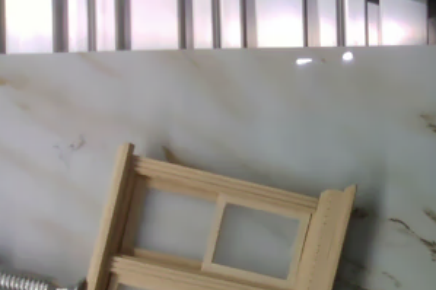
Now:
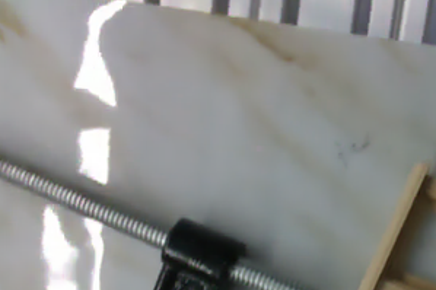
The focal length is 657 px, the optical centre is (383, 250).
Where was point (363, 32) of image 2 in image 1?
[65, 50]
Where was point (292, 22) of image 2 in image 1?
[1, 52]
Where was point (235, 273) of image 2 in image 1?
out of view
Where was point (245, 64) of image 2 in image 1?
out of view
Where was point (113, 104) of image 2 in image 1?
out of view
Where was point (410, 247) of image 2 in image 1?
[135, 224]
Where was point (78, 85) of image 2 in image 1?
out of view
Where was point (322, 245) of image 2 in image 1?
[58, 239]
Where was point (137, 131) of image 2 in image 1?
out of view
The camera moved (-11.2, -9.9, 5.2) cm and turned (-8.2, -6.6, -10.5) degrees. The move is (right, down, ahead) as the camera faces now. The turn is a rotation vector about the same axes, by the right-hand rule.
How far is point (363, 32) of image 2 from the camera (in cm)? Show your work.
Same point in image 1: (65, 50)
Lens distortion: small
Corrected for the turn = (65, 50) rotated by (8.2, 6.6, 10.5) degrees = (188, -96)
Disparity in x = 188 - 363 = -175 px
Pixels from centre = 188 - 383 = -195 px
Depth = (focal length × move right - pixels from centre × move ahead) / disparity = (657 × (-11.2) - (-195) × 5.2) / (-175) = (-7358.4 - (-1014)) / (-175) = -6344.4 / (-175) = 36.3 cm
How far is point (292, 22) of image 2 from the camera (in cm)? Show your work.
Same point in image 1: (1, 52)
Lens distortion: small
Corrected for the turn = (1, 52) rotated by (8.2, 6.6, 10.5) degrees = (127, -103)
Disparity in x = 127 - 292 = -165 px
Pixels from centre = 127 - 383 = -256 px
Depth = (focal length × move right - pixels from centre × move ahead) / disparity = (657 × (-11.2) - (-256) × 5.2) / (-165) = (-7358.4 - (-1331.2)) / (-165) = -6027.2 / (-165) = 36.5 cm
